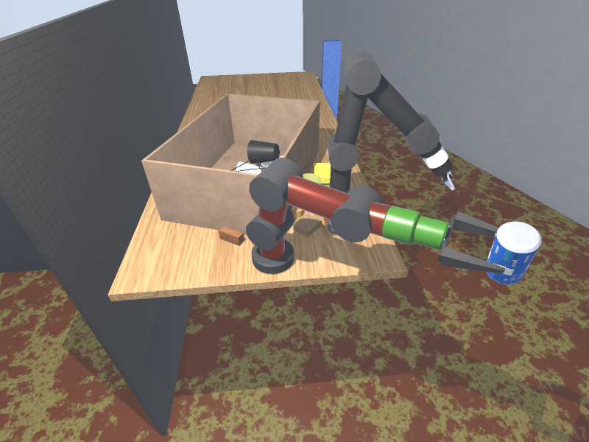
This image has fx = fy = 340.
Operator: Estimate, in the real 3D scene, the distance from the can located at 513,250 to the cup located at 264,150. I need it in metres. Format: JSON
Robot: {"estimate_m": 0.88}
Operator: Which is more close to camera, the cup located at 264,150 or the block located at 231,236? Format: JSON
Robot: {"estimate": "block"}
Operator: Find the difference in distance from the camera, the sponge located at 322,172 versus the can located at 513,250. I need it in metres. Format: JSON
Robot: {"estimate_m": 0.71}
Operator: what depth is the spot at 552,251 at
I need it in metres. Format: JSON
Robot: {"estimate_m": 2.24}
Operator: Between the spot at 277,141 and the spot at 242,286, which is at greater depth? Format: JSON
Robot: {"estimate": "spot at 277,141"}
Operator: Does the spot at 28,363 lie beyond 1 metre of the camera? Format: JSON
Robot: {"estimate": true}
